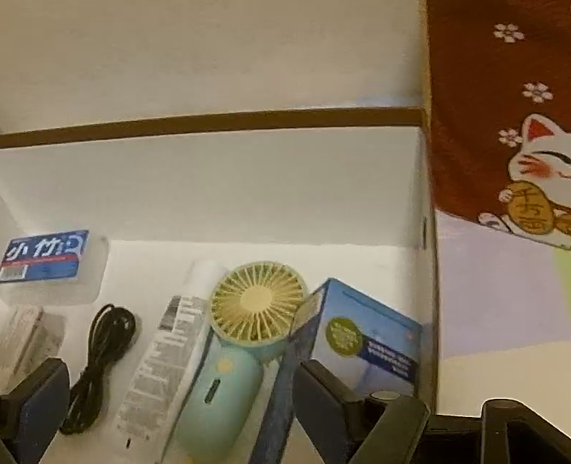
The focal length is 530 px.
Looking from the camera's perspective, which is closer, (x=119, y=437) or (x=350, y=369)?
(x=350, y=369)

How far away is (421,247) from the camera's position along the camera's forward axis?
13.03 inches

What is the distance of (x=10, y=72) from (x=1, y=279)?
250 millimetres

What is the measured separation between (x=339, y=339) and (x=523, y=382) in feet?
0.418

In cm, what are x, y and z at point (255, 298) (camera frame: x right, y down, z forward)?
(-1.8, 4.0, 32.7)

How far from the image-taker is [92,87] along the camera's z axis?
1.695ft

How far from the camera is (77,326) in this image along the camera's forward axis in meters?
0.371

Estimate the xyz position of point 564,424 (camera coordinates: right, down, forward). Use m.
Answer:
(0.168, 0.108, 0.273)

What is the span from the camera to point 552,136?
30.8 centimetres

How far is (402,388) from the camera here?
0.269 m

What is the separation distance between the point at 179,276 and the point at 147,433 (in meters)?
0.127

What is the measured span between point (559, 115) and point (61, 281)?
0.355 meters

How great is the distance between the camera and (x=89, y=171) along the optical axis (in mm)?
371

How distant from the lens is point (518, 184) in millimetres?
344

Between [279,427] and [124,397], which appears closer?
[279,427]

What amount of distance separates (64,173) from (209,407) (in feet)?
0.685

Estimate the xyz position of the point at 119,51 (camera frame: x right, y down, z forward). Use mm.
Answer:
(-157, -177, 489)

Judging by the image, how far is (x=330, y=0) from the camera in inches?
17.81

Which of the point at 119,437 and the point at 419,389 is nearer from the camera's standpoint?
the point at 419,389

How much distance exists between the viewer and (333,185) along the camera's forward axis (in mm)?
349

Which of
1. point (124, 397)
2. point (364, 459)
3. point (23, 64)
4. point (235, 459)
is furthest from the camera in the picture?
point (23, 64)

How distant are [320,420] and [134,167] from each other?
0.287 metres

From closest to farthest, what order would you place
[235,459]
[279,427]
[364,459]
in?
[364,459], [279,427], [235,459]
